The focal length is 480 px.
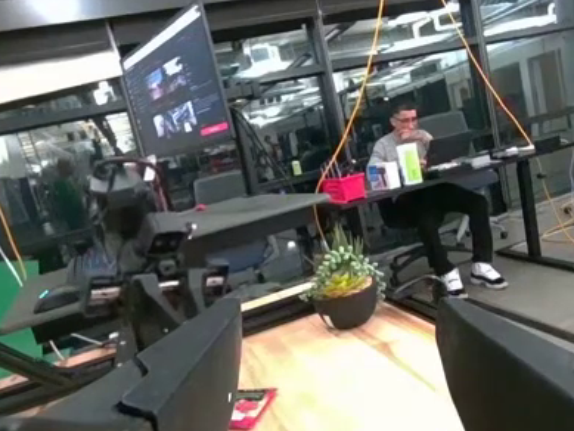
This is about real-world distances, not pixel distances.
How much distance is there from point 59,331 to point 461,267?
297.3cm

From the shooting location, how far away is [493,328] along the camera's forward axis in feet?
0.276

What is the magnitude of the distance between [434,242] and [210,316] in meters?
3.211

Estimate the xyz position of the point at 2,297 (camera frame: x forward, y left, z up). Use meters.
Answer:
(3.181, 1.881, -0.545)

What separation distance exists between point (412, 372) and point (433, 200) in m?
2.658

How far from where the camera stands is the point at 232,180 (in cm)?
338.7

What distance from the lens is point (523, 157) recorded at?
8.957ft

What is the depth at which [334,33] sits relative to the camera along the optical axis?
4.075 meters

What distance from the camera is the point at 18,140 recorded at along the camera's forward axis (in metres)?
3.616

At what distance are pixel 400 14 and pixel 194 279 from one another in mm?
4196

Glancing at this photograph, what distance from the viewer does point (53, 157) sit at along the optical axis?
12.019 feet

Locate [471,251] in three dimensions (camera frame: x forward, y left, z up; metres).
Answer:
(3.456, -1.357, -0.268)

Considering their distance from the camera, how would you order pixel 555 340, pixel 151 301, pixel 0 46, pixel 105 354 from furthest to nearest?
pixel 0 46
pixel 555 340
pixel 105 354
pixel 151 301

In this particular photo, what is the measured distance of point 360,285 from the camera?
0.689m

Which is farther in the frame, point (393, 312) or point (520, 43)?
point (520, 43)

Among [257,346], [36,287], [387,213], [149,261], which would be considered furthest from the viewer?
[387,213]

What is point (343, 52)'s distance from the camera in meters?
4.096

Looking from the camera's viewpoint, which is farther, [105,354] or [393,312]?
[105,354]

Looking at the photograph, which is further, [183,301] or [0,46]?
[0,46]

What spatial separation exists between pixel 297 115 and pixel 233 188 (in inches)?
40.15

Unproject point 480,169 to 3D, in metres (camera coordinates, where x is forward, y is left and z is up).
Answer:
(2.640, -1.080, 0.257)

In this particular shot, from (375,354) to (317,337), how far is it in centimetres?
11.8

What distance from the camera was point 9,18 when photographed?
11.518ft
